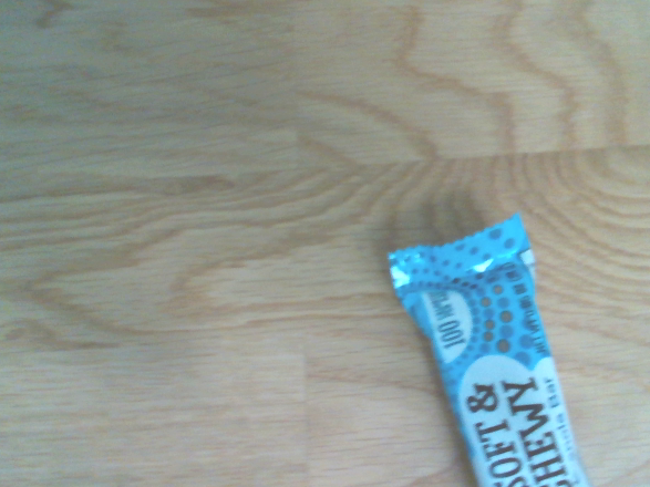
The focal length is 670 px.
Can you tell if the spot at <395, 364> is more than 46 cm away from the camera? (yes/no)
no
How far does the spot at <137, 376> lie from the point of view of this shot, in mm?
around 251 mm
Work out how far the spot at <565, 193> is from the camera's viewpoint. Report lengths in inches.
around 10.4 in
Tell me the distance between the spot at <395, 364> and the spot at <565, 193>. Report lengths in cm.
around 9.4 cm
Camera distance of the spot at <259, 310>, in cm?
around 25.6 cm
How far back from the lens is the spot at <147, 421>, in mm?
around 250 mm
